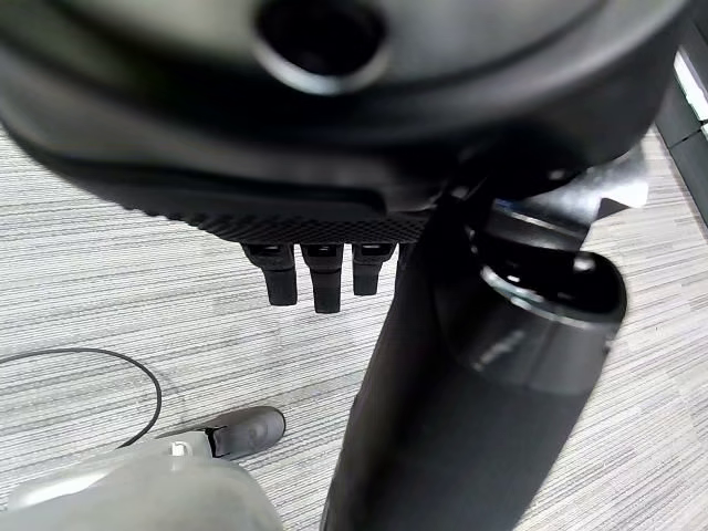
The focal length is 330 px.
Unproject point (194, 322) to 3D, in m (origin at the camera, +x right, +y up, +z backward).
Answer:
(-0.284, -0.071, -0.540)

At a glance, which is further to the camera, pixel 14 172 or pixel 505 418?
pixel 14 172

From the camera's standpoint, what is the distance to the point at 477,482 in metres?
0.071

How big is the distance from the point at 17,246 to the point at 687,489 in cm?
144.3

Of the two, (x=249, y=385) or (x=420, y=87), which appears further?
(x=249, y=385)

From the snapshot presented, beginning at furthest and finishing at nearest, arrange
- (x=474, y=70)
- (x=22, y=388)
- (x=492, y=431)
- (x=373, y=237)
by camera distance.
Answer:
(x=22, y=388), (x=373, y=237), (x=492, y=431), (x=474, y=70)

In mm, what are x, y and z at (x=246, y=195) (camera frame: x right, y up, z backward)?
(-24, 16, -65)

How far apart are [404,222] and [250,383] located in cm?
53.6

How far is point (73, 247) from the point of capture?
1.707 ft

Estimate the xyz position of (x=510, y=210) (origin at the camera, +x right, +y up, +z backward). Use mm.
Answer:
(26, 13, -63)

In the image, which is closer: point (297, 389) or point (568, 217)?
point (568, 217)

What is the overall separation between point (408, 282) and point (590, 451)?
87.4 centimetres

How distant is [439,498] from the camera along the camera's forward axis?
76mm

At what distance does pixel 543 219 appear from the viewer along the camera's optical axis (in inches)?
2.47

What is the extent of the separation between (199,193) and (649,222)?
1.217 meters

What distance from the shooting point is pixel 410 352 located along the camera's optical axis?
0.074 metres

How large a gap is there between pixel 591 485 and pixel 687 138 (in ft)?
3.595

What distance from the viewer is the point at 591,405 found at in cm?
74.5

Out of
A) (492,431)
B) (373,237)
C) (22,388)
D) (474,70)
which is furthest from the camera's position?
(22,388)

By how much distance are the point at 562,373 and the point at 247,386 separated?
1.825 feet

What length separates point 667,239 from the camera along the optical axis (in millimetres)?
958

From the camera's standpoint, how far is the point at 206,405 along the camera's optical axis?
520 millimetres

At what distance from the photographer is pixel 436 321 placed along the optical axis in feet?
0.225
